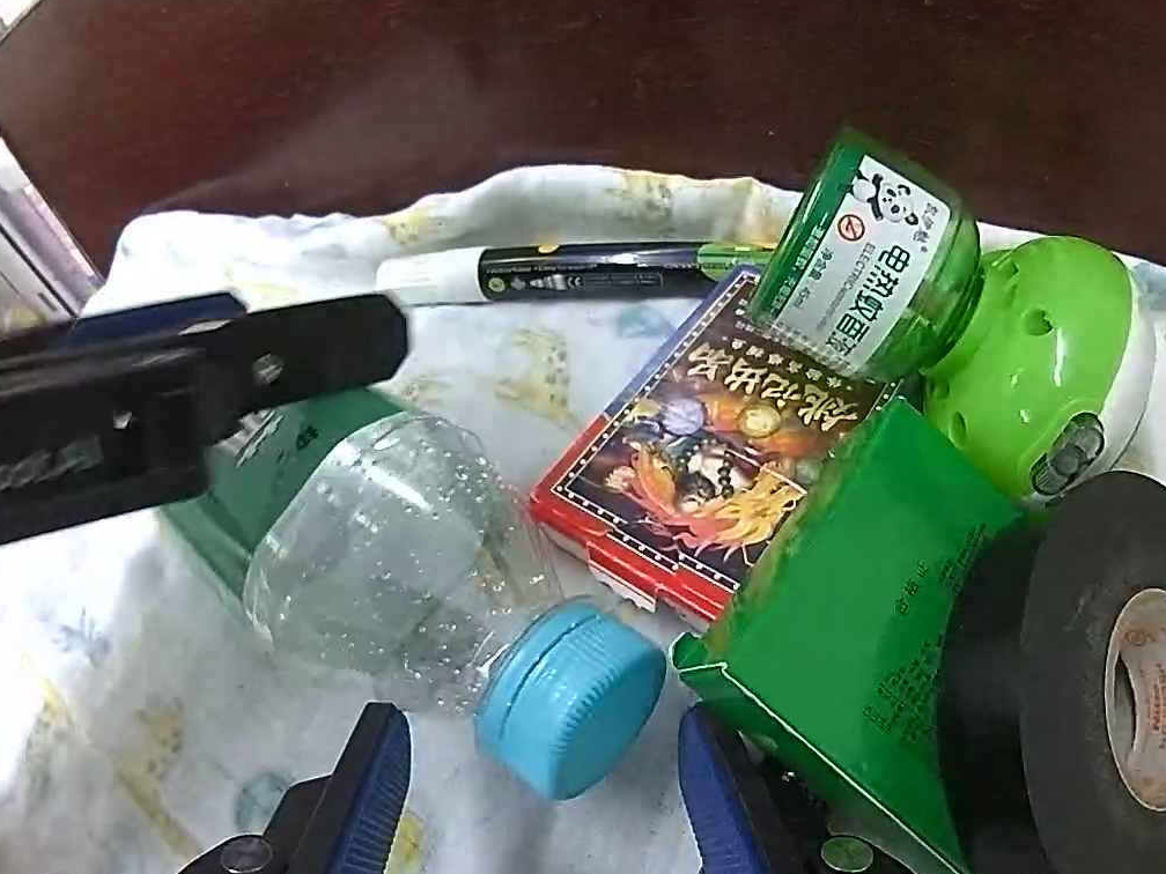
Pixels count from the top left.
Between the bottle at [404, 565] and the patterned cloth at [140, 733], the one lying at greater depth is the patterned cloth.
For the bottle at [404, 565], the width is 3.8 cm.
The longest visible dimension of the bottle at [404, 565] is 6.6 cm.
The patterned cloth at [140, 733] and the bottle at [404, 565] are 11.0 cm apart.
